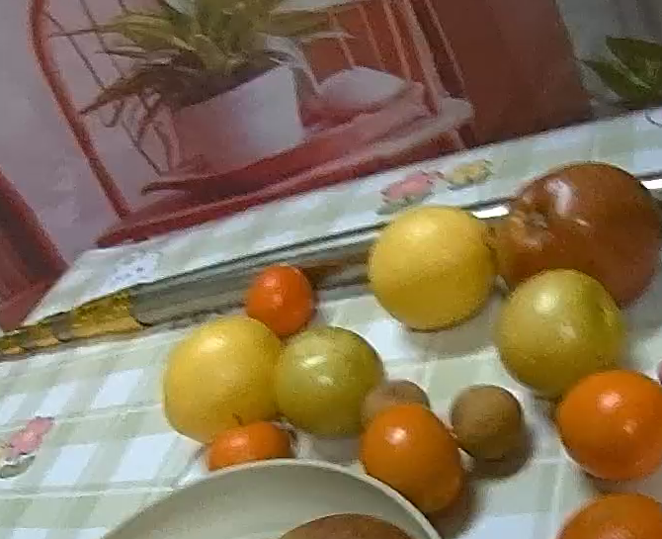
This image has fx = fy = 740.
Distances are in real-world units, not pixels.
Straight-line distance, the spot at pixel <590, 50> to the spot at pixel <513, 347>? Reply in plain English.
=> About 495 millimetres.
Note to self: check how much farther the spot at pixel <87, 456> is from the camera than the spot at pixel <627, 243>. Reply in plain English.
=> It's 142 millimetres deeper.
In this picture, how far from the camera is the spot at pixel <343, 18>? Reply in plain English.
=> It's about 707 millimetres away.
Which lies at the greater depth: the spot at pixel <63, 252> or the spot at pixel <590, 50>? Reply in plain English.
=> Farther: the spot at pixel <63, 252>
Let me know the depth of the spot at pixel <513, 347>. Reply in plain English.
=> It's roughly 265 millimetres from the lens.
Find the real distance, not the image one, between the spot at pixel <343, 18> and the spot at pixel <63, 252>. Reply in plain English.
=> It comes to 499 millimetres.
